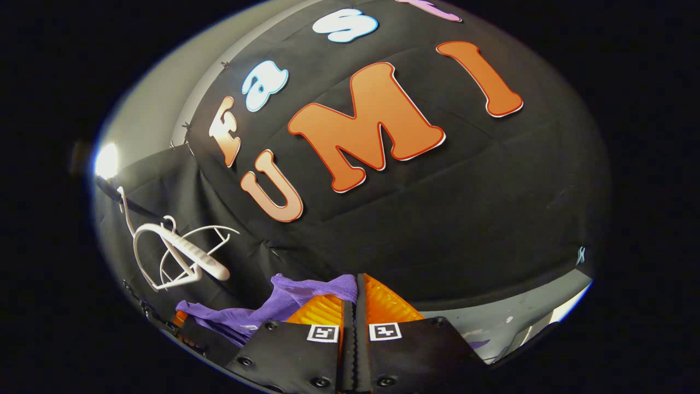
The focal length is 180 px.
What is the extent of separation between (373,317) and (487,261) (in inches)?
27.90

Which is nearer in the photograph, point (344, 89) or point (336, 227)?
point (344, 89)

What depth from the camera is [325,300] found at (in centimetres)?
9.6

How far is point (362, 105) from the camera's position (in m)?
0.41

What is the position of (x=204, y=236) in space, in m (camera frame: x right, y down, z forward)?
(-0.690, 0.183, 0.589)

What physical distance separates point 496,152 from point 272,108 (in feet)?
2.41

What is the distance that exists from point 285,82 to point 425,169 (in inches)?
22.55

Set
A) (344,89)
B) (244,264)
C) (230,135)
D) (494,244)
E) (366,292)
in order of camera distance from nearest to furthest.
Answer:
(366,292) < (344,89) < (494,244) < (230,135) < (244,264)

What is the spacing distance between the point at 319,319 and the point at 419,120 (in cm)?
47.6

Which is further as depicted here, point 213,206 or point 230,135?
point 213,206

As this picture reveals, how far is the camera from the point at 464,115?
12.92 inches

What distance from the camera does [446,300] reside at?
0.74 metres

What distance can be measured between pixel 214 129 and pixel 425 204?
3.428 feet

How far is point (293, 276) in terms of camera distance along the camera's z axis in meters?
0.81

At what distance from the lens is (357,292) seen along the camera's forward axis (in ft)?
0.34

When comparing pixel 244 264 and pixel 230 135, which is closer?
pixel 230 135

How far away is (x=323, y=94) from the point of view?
42.3cm

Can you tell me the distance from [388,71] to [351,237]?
628 millimetres

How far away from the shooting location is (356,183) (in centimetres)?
52.3

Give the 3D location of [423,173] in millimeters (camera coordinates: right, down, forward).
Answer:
(197, -89, 448)

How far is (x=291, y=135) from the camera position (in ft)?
1.69

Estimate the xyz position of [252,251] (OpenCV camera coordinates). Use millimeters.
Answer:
(-514, 298, 776)

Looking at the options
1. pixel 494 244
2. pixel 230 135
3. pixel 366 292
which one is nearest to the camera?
pixel 366 292
